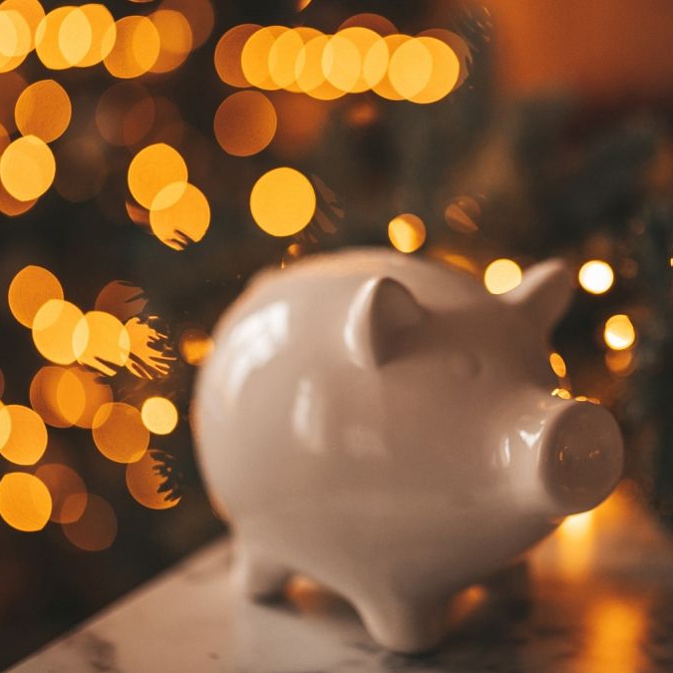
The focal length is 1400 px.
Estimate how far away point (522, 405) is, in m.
0.43
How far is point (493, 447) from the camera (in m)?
0.43
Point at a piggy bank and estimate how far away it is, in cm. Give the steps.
Pixel: (394, 433)
Opposite edges: (196, 425), (620, 443)
Size in pixels = √((620 − 196)² + (443 − 425)²) = 424 px
True size ≈ 13.5 cm
Distance from the camera = focal length × true size ÷ size in pixels = 1400 × 13.5 ÷ 424 = 44.6 cm
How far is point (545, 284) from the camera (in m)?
0.48
